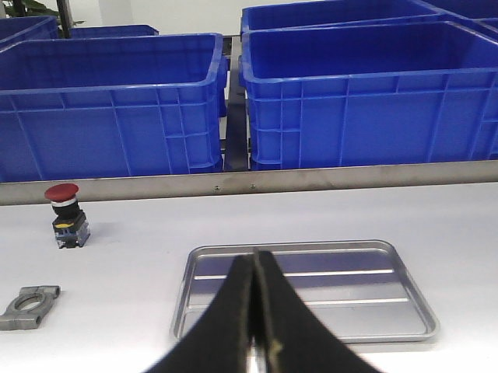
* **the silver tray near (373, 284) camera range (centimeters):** 39.7
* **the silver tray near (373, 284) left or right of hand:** right
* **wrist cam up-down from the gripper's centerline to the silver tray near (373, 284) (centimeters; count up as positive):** -17.2
